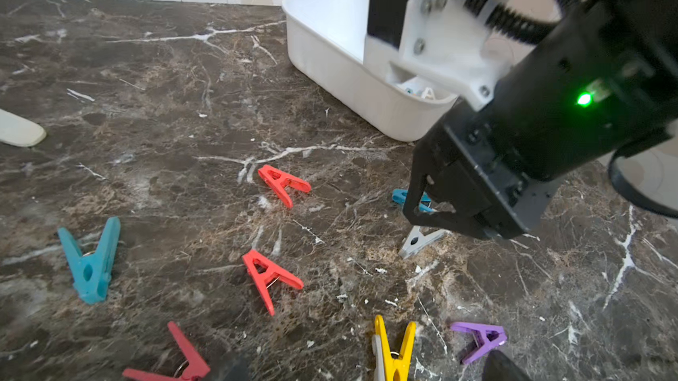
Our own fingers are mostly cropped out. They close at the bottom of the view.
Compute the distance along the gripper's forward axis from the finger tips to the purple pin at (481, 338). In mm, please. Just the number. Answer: 89
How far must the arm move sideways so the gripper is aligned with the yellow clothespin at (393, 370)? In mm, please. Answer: 21 right
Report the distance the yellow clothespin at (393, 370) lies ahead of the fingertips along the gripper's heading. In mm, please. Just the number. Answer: 57
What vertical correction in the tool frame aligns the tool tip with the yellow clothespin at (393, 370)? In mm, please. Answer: 84 down
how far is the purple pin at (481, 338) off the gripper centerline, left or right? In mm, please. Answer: 95 right
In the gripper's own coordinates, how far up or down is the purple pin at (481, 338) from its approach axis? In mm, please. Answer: 94 down
